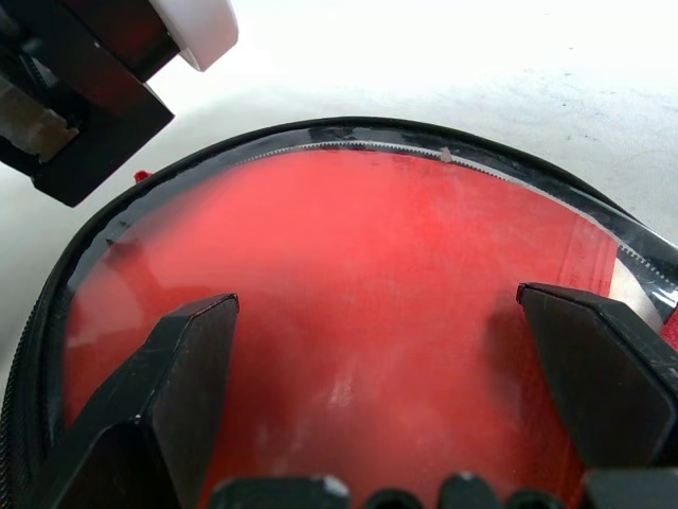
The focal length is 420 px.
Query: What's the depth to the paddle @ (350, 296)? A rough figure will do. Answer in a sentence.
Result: The picture puts the paddle @ (350, 296) at a depth of 12cm.
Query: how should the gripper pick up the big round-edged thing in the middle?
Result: pinch its rim gently
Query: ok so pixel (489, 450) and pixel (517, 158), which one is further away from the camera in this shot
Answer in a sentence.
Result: Seen from the camera, of pixel (489, 450) and pixel (517, 158) the further one is pixel (517, 158).
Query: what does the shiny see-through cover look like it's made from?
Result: it looks like clear, flexible plastic.
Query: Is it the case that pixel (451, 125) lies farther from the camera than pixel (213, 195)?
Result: yep
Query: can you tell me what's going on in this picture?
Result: a dark gripper is hovering over a rounded black-edged case with a flat red thing, likely a table tennis paddle, showing through its clear cover, all on a whitish surface.
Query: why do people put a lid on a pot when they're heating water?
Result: it keeps the heat in so the water boils faster.
